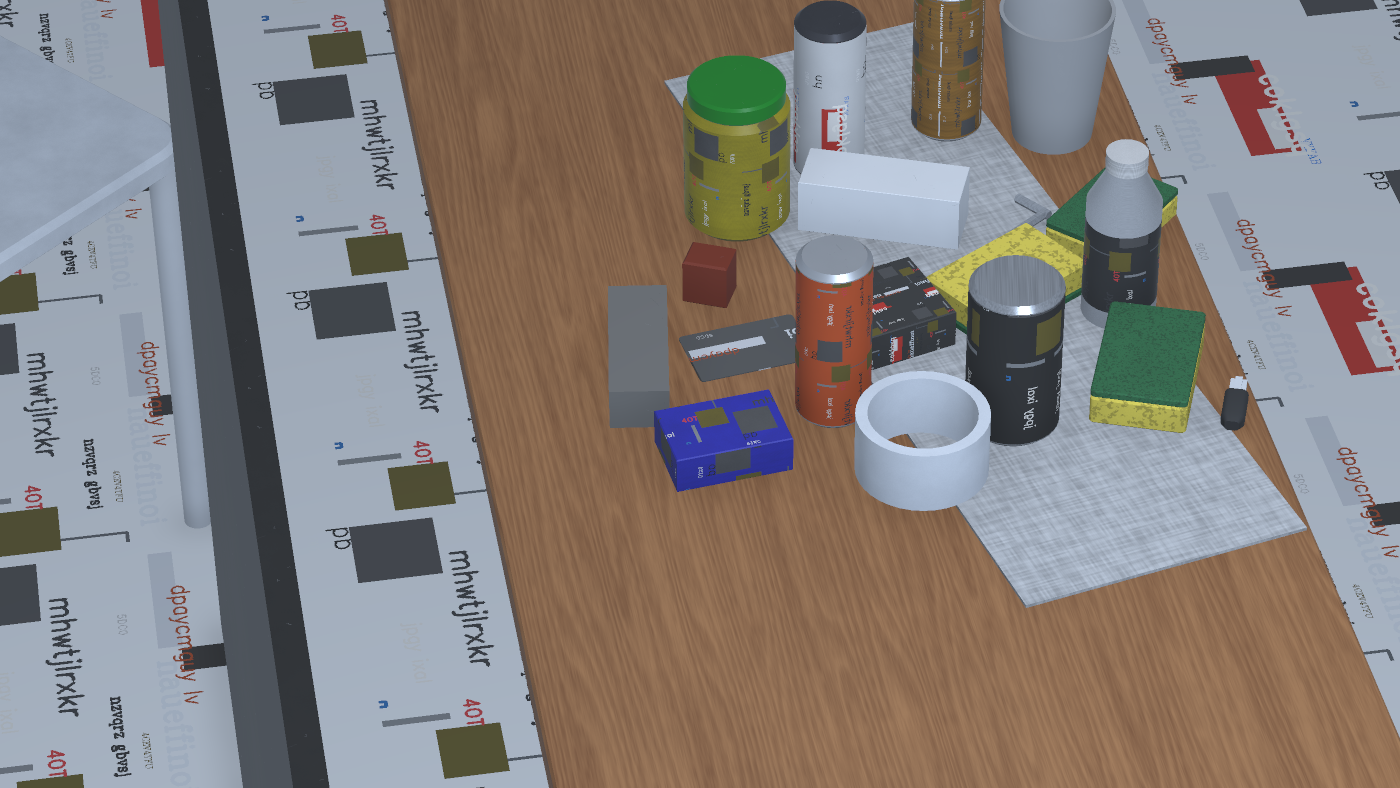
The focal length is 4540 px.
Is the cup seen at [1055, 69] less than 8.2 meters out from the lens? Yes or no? yes
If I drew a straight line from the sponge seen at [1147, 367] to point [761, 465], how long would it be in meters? about 0.28 meters
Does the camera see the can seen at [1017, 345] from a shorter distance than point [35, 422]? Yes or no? yes
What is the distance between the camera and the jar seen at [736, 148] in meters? about 3.27 meters
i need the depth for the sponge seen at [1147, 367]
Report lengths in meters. about 3.16 meters
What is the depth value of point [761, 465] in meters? about 3.12 meters
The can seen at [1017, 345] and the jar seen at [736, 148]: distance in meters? about 0.30 meters
